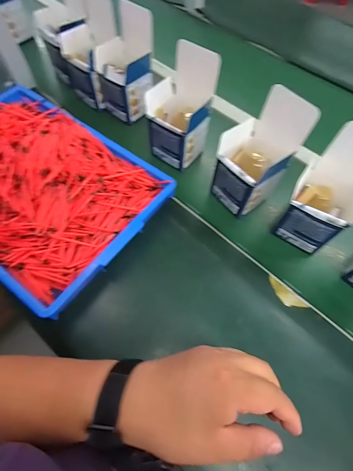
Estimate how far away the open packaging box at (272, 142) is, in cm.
40.5
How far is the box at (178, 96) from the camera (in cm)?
45.1
